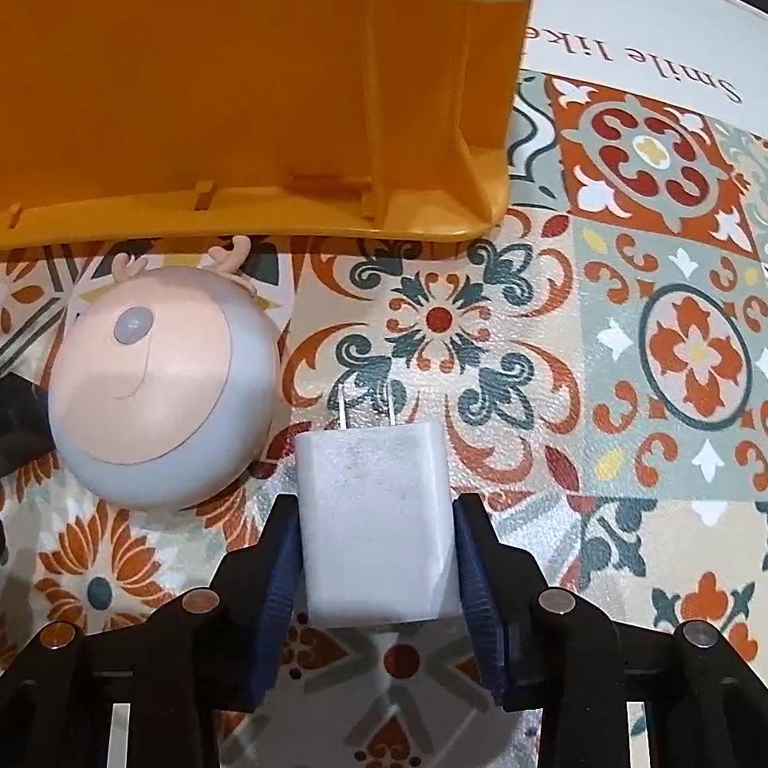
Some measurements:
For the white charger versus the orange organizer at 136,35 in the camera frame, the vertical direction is down.
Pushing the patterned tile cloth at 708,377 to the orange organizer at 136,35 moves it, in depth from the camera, closer
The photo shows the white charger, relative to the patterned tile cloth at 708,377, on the left.
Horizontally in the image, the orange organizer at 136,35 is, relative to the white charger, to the left.
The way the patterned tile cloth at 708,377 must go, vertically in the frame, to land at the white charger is down.
